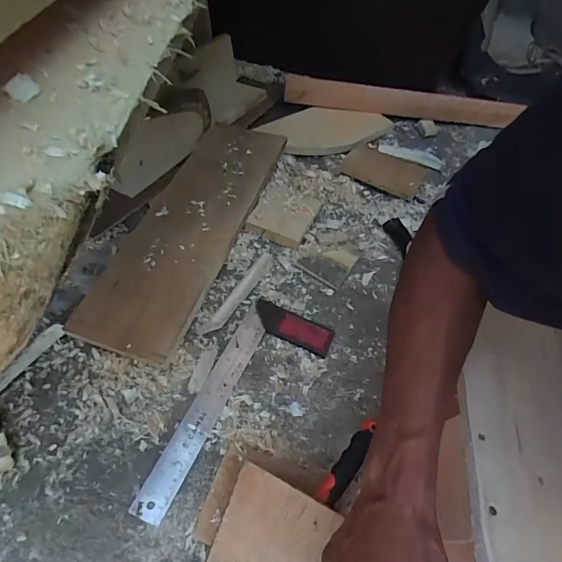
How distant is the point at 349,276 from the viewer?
0.629m

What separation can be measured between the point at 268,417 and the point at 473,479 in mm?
242

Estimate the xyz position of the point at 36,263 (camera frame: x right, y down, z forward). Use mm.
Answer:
(-110, -8, 174)

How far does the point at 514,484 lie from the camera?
0.306m

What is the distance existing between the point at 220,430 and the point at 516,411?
1.038ft

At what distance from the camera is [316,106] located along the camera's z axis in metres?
0.854

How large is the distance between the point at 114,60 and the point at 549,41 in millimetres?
1651

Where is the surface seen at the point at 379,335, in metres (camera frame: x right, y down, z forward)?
(0.143, 0.079, 0.564)

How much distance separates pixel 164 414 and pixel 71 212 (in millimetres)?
359

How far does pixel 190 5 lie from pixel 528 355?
0.402 meters

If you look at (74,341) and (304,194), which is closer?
(74,341)

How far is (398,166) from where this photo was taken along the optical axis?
2.582 ft

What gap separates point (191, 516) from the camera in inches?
16.47

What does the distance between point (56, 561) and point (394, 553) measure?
0.341 m

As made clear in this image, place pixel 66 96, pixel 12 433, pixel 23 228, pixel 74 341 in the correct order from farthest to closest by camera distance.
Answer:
pixel 74 341, pixel 12 433, pixel 66 96, pixel 23 228

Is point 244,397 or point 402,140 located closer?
point 244,397

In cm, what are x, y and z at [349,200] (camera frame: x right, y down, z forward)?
(12.8, -15.1, 72.4)

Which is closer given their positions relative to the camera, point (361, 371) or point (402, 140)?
point (361, 371)

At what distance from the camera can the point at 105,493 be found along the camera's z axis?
424 mm

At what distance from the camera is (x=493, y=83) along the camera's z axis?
1002 mm

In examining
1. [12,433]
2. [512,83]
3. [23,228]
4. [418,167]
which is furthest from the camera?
[512,83]

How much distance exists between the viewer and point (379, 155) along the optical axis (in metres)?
0.790

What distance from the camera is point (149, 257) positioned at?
575mm
